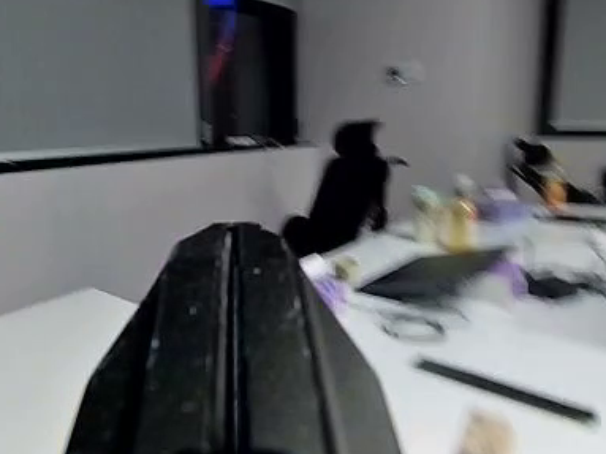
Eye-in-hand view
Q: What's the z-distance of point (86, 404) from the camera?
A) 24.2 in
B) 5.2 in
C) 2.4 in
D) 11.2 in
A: C
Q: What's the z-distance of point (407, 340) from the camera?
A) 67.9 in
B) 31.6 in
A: B
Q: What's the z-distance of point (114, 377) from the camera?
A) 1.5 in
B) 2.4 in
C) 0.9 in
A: B
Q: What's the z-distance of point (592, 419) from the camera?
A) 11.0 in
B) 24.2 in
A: B
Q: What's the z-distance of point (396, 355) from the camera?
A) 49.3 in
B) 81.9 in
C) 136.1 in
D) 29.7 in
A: D
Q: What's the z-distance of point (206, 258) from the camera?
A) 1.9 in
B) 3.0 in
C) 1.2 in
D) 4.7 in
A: B
